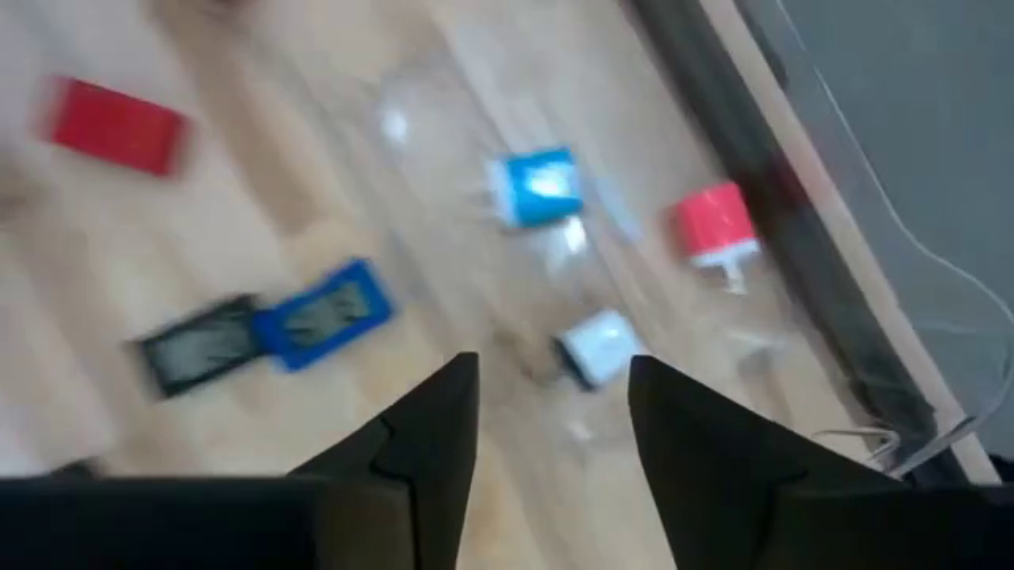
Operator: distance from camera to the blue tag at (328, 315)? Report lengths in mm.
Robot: 260 millimeters
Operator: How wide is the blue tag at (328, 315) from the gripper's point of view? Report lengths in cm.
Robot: 3 centimeters
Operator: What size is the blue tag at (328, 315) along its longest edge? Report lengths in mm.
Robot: 64 millimeters
